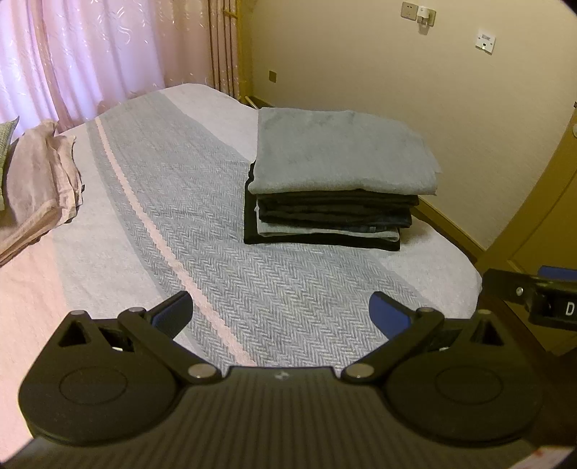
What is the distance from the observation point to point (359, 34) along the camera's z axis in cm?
115.8

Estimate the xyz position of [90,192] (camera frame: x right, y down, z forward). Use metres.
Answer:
(-0.540, -0.122, 0.622)

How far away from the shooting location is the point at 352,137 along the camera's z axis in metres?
0.490

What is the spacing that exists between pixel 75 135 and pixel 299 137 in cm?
95.5

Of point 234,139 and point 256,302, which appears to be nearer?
point 256,302

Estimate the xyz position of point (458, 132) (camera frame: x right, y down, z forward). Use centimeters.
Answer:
(88.1, -51.2, 105.7)

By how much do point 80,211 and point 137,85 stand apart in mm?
1223

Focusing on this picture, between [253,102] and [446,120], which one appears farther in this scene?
[253,102]

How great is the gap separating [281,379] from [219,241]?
1.635 feet

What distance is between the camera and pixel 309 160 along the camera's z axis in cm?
46.7

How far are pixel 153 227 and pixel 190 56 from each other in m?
1.515

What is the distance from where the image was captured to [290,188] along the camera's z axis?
0.440 m

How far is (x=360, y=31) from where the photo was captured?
1.142m

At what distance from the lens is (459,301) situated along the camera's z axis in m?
0.461

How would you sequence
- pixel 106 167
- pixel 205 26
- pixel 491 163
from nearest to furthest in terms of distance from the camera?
pixel 106 167 < pixel 491 163 < pixel 205 26

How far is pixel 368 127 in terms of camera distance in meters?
0.501

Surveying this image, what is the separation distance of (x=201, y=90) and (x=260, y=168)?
0.816m

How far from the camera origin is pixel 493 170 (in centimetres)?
98.6

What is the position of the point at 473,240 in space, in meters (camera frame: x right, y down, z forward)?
(1.071, 0.027, 1.228)

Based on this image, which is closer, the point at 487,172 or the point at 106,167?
the point at 106,167

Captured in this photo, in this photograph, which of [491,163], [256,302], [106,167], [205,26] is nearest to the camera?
[256,302]

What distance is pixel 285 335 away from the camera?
42.4 centimetres

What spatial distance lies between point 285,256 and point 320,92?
59.70 inches
